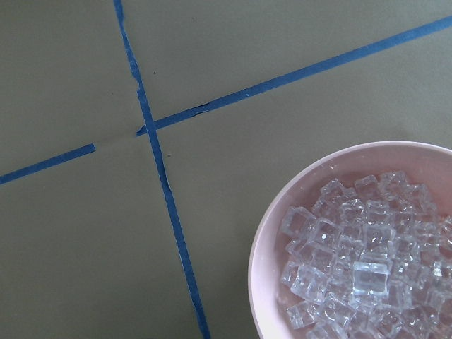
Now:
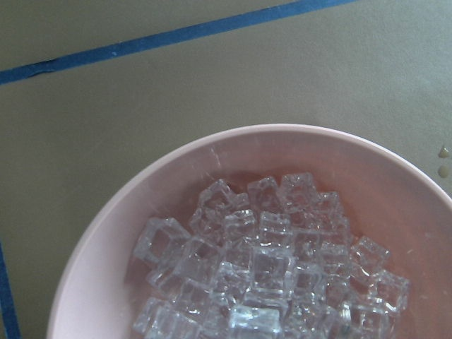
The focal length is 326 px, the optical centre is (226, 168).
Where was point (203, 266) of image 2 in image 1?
[326, 238]
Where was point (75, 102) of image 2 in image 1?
[223, 131]
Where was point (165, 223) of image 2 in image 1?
[299, 210]
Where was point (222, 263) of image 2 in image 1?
[341, 236]
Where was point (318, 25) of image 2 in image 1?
[400, 56]
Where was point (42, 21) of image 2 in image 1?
[198, 78]
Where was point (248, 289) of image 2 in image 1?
[362, 253]
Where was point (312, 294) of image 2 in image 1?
[410, 256]
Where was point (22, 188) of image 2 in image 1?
[192, 191]
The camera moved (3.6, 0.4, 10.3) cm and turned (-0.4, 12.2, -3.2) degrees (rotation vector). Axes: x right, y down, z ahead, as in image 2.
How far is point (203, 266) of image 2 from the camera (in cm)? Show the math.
Same point in image 1: (326, 238)
Lens distortion: small
Corrected for the turn = (326, 238) rotated by (0.4, -12.2, 3.2) degrees = (250, 236)
Parallax in x = 250 − 203 = 47 px
Pixels from centre = 250 − 226 = 24 px
Depth = (focal length × move right − pixels from centre × move ahead) ÷ parallax = (326 × 3.6 − 24 × 10.3) ÷ 47 = (1173.6 − 247.2) ÷ 47 = 926.4 ÷ 47 = 19.7 cm
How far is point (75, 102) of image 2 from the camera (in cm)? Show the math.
Same point in image 1: (223, 131)
Lens distortion: small
Corrected for the turn = (223, 131) rotated by (0.4, -12.2, 3.2) degrees = (155, 126)
Parallax in x = 155 − 75 = 80 px
Pixels from centre = 155 − 226 = -71 px
Depth = (focal length × move right − pixels from centre × move ahead) ÷ parallax = (326 × 3.6 − (-71) × 10.3) ÷ 80 = (1173.6 − (-731.3)) ÷ 80 = 1904.9 ÷ 80 = 23.8 cm
